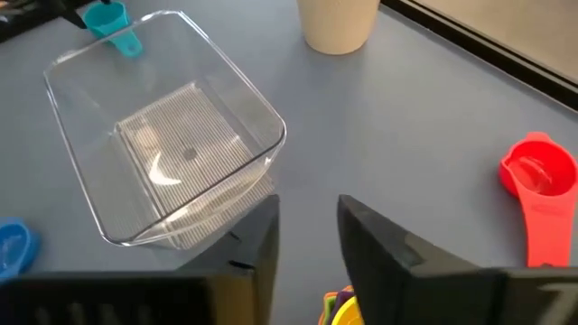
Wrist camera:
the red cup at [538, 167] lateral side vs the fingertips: right
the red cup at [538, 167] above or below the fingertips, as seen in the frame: above
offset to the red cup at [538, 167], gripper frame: 9.5 inches right / 2.0 inches down / 7.0 inches forward
